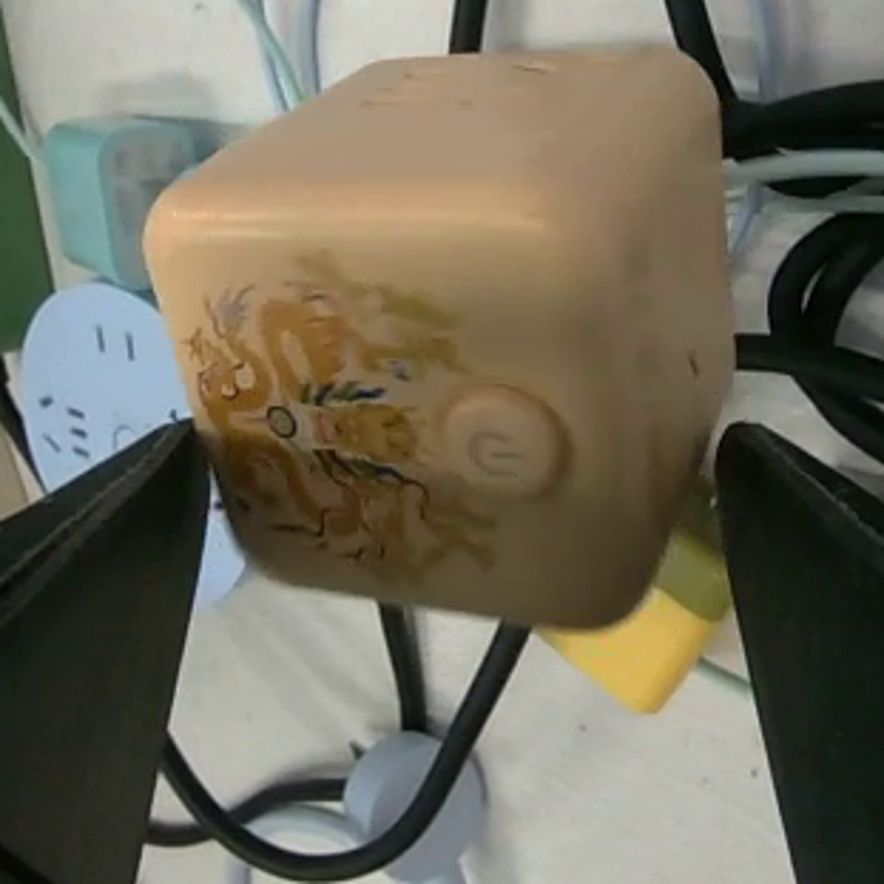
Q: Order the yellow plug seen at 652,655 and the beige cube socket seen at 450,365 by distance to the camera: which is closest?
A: the beige cube socket
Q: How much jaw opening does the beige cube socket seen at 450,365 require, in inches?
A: 2.9 in
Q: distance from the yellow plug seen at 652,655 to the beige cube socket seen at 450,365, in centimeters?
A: 13.5 cm
